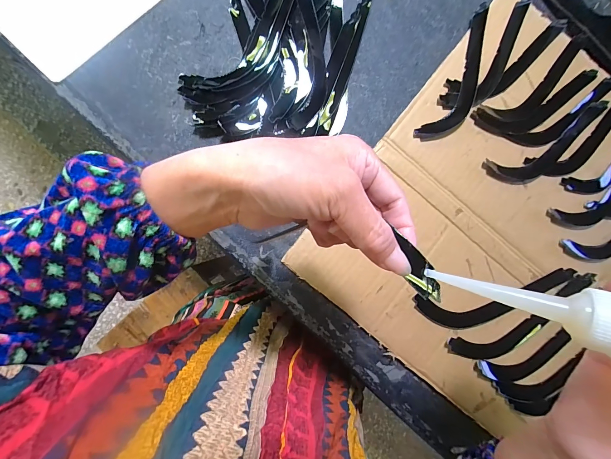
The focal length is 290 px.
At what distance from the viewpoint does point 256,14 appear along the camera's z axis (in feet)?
1.12

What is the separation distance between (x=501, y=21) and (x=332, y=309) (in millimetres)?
447

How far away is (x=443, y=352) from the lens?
13.77 inches

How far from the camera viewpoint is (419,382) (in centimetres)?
35.2

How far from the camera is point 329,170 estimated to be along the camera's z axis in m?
0.15

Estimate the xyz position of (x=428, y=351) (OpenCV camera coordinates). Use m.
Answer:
(0.146, 0.144, 0.350)

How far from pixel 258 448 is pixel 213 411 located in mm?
44

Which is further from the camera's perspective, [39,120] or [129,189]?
[39,120]

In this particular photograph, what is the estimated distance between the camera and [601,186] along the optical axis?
38.9cm

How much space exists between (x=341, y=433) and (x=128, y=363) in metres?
0.21

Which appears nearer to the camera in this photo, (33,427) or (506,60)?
(33,427)

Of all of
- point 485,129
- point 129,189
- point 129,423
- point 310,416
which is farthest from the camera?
point 485,129

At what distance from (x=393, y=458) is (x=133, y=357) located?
1.26m

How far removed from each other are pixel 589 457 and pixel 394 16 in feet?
1.49

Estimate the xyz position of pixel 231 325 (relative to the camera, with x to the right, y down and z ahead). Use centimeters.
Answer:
(-9.0, 11.7, 36.3)

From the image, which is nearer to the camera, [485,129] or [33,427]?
[33,427]

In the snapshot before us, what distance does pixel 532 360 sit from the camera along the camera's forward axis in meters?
0.34

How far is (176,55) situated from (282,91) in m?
0.13

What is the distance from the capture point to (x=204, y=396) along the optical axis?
0.24 meters

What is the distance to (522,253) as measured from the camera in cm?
36.7

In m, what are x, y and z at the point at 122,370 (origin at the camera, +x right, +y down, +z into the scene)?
(-0.146, 0.112, 0.237)

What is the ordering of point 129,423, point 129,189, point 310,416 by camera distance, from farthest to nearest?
point 310,416, point 129,423, point 129,189

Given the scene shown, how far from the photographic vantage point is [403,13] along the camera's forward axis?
373 mm
